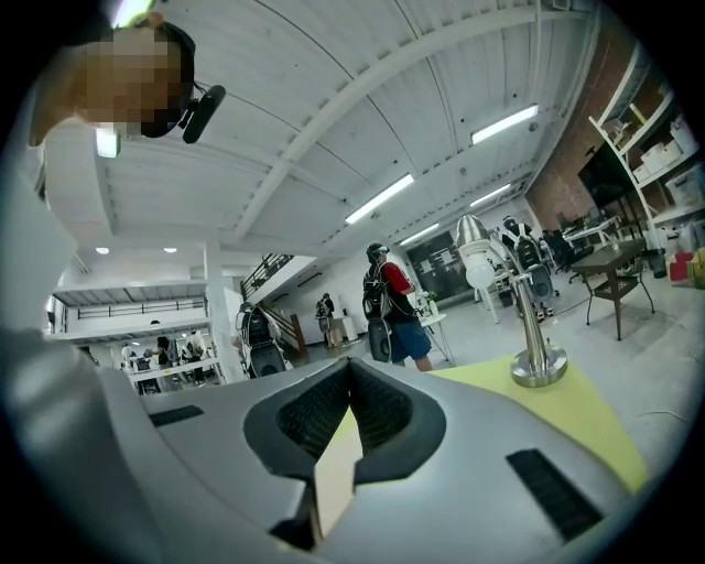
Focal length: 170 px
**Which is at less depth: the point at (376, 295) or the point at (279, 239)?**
The point at (376, 295).

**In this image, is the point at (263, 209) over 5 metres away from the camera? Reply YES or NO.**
NO.

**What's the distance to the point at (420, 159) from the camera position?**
2.20 metres.

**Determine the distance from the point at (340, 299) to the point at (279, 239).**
2.64 metres.

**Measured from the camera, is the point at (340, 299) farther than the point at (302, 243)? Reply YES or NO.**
YES.

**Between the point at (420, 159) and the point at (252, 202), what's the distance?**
2.59 metres.

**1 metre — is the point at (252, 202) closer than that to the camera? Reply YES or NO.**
NO.

